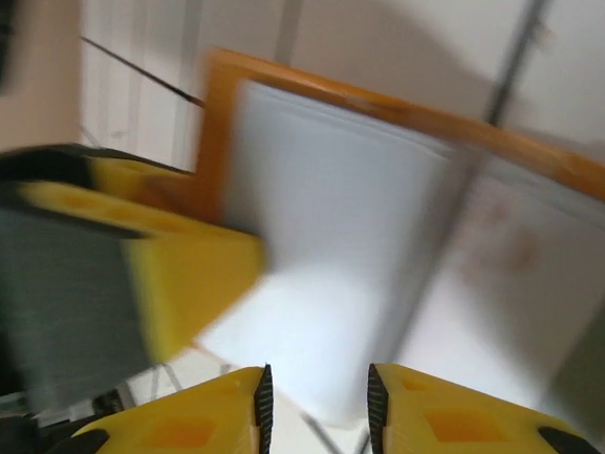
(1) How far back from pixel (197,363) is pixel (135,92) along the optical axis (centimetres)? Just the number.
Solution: 6.4
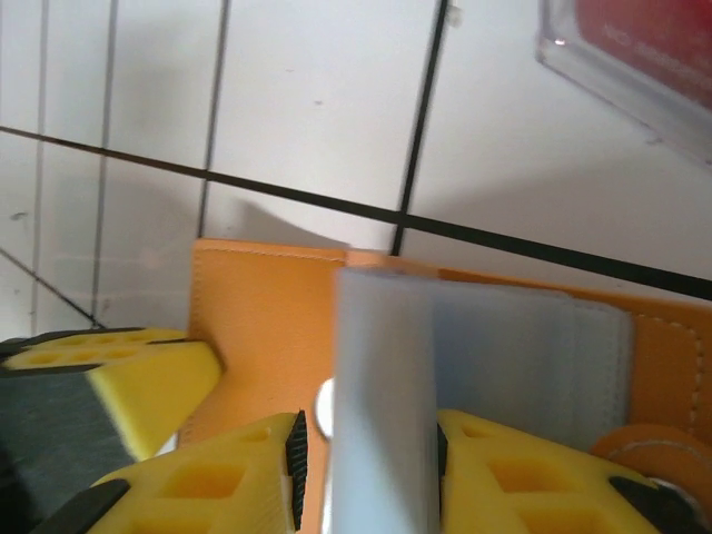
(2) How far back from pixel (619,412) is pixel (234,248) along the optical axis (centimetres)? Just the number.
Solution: 5.8
